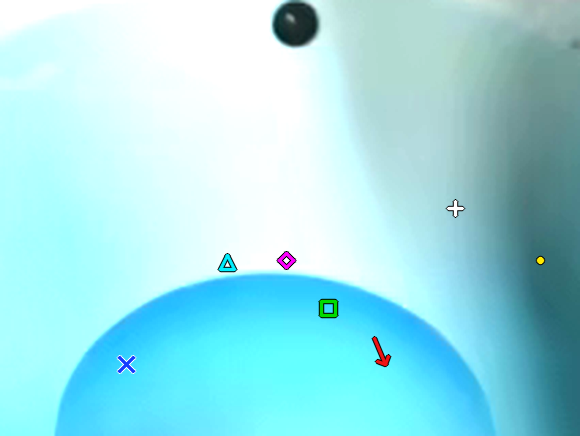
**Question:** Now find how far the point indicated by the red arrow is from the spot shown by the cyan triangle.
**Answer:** I'd say 1.8 cm.

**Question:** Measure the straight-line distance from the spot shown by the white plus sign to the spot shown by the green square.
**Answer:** Somewhere around 1.5 cm.

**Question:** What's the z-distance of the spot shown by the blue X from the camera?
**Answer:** Estimated at 8.3 cm.

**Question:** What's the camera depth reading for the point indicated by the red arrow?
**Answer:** It's about 8.3 cm away.

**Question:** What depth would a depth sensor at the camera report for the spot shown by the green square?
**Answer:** 8.1 cm or so.

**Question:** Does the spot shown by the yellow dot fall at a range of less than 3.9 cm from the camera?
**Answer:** no

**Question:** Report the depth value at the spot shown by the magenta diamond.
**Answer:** 7.9 cm or so.

